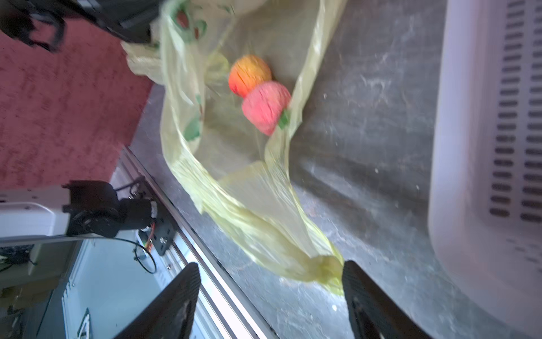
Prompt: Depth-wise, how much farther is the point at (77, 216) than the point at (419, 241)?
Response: 12.6 cm.

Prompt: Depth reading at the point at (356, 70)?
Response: 24.2 cm.

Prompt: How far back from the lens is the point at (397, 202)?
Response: 19.4 cm.

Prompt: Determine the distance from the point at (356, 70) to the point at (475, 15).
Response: 13.9 cm.

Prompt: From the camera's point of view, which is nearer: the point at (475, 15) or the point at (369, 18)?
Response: The point at (475, 15).

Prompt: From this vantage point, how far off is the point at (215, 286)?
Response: 30.6 cm.

